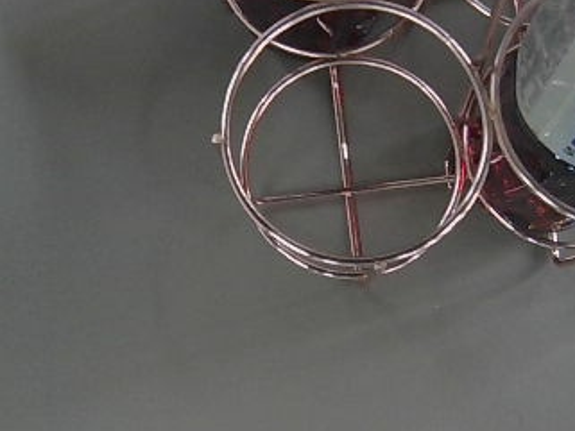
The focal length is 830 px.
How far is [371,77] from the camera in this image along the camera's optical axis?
387 millimetres

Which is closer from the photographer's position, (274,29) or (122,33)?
(274,29)

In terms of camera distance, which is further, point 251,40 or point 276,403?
point 251,40

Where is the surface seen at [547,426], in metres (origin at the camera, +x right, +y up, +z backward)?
(0.114, -0.093, -0.358)

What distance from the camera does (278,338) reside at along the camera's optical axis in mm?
371

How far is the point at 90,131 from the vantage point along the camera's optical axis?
1.283ft

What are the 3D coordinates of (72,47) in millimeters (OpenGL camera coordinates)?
(-100, 78, -398)

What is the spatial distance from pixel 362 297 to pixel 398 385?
0.138 feet

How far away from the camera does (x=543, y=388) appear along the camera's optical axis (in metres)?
0.360

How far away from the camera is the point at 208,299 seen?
376 millimetres

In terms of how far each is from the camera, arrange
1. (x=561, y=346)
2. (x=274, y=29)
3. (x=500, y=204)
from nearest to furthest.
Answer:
(x=274, y=29) < (x=500, y=204) < (x=561, y=346)

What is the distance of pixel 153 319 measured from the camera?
0.376 meters

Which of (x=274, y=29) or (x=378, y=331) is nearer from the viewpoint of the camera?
(x=274, y=29)

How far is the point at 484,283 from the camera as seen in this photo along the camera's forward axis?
1.212 ft

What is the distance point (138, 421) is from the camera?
36.9 centimetres

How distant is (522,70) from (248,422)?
0.197m

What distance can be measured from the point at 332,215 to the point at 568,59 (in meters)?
0.173

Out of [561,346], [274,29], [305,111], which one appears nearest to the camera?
[274,29]

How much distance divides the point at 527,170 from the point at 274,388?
6.05 inches

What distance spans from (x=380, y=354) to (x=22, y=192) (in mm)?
179

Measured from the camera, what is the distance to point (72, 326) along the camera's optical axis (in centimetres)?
37.8

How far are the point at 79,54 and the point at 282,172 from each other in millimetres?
110

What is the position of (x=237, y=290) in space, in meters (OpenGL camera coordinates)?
(-0.023, -0.034, -0.376)
